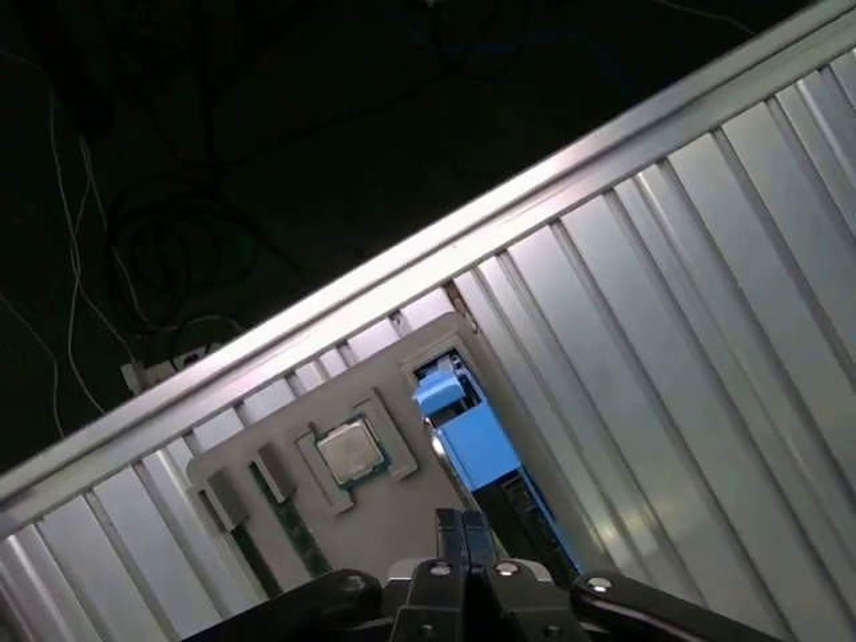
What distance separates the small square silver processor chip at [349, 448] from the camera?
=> 32.8cm
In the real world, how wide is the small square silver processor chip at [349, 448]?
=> 3.4cm
